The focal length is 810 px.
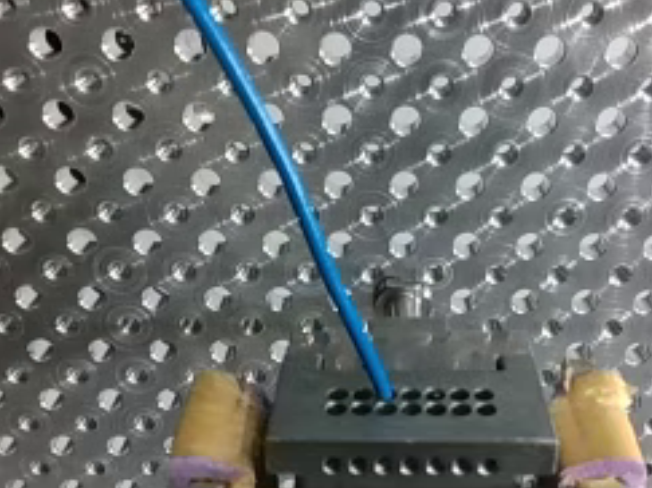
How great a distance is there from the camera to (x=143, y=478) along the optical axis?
29.9cm

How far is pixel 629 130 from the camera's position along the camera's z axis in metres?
0.237

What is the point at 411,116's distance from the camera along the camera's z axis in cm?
23.9

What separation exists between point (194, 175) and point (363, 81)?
5.9 cm

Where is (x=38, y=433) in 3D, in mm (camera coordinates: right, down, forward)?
(-100, 67, 291)

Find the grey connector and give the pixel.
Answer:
[417, 446]

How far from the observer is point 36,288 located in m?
0.268

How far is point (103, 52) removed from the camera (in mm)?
235

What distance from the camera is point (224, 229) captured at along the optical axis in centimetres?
25.7

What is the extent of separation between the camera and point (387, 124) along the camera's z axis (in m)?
0.240

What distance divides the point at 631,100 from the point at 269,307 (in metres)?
0.130

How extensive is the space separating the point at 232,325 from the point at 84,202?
0.060 meters

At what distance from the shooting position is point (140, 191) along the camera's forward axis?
0.253 m

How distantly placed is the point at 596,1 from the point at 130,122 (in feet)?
0.451

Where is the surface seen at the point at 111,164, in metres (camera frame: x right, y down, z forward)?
(-0.063, -0.023, 0.249)
